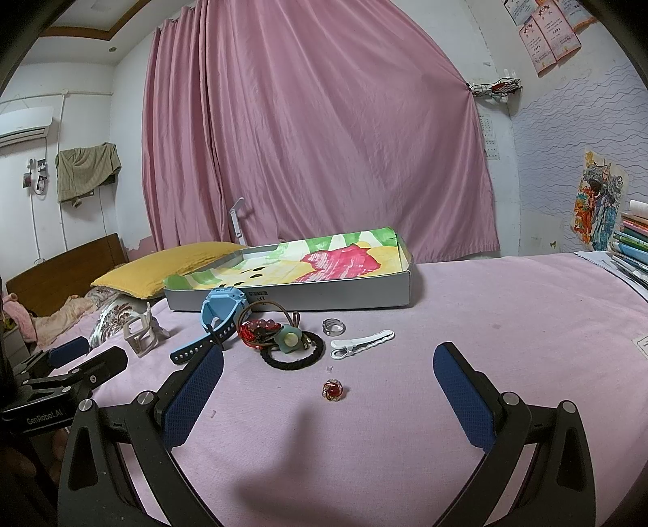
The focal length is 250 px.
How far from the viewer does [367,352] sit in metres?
0.193

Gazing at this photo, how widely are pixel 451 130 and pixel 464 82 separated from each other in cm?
34.9

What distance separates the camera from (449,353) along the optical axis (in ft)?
0.300

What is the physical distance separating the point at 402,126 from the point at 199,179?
4.377 ft

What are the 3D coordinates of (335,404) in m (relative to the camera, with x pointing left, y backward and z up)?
(-0.006, -0.146, -0.085)

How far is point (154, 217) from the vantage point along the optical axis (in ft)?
5.525

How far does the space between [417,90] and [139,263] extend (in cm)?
150.4

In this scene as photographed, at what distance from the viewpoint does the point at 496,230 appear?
3.913 feet

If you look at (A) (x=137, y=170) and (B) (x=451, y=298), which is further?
(A) (x=137, y=170)

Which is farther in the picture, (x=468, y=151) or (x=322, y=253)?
(x=468, y=151)

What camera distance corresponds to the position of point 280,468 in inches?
4.00

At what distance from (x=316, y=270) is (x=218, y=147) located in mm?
1454

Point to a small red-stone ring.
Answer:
[333, 390]

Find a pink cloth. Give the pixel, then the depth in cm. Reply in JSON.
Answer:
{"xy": [506, 324], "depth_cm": 18.0}

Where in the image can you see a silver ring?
(333, 326)

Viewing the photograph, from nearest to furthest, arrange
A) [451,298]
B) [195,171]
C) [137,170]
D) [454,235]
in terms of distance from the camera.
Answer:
1. [451,298]
2. [454,235]
3. [195,171]
4. [137,170]

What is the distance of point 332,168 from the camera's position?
128.6 cm

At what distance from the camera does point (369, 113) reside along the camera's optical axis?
3.653 feet

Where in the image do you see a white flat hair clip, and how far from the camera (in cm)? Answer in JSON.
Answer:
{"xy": [361, 343], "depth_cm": 19.7}

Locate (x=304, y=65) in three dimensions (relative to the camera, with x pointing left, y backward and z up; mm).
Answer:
(123, -1064, 1202)

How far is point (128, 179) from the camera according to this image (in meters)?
1.726
